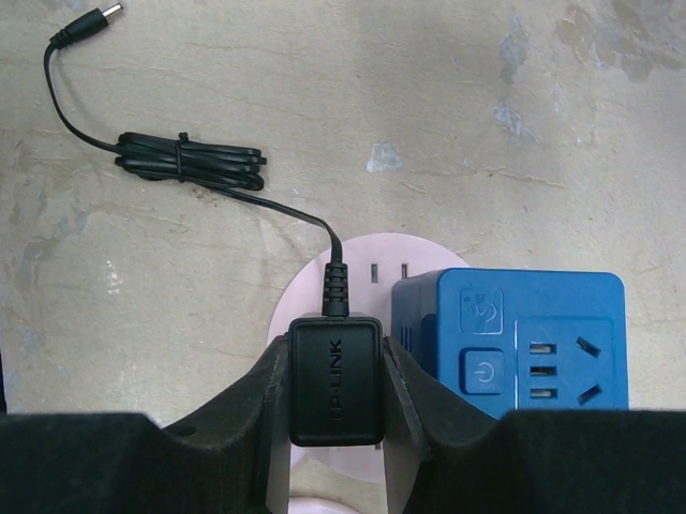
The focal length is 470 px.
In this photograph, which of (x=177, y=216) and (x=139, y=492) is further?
(x=177, y=216)

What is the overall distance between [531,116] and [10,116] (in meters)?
0.249

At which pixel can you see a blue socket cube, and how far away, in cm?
(523,331), 13.4 cm

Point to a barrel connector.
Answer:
(97, 19)

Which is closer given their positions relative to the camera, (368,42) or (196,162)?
(196,162)

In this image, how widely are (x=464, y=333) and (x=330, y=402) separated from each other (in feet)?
0.139

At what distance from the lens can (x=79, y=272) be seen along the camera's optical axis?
0.668 feet

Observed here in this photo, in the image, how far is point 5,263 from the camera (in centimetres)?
20.0

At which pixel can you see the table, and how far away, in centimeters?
(578, 130), 24.3 centimeters

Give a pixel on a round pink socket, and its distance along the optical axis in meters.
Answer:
[363, 261], 0.219 meters

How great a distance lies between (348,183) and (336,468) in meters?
0.131

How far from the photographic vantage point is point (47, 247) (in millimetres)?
203

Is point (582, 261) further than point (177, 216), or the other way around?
point (582, 261)

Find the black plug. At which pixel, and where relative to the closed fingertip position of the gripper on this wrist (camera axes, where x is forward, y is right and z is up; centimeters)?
[336,386], offset (-2.4, 0.0, -0.6)

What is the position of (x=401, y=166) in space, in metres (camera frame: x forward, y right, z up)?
(0.228, 0.028, 0.044)

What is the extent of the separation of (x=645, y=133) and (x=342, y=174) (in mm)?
167

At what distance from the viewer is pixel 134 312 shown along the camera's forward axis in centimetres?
20.4

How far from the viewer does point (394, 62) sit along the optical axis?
0.234m

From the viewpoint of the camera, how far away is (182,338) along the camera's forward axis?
0.206 metres

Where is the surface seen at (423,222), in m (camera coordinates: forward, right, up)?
(0.226, 0.039, 0.017)

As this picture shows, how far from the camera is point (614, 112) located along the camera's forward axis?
0.247m

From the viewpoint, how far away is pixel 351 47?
0.233 m
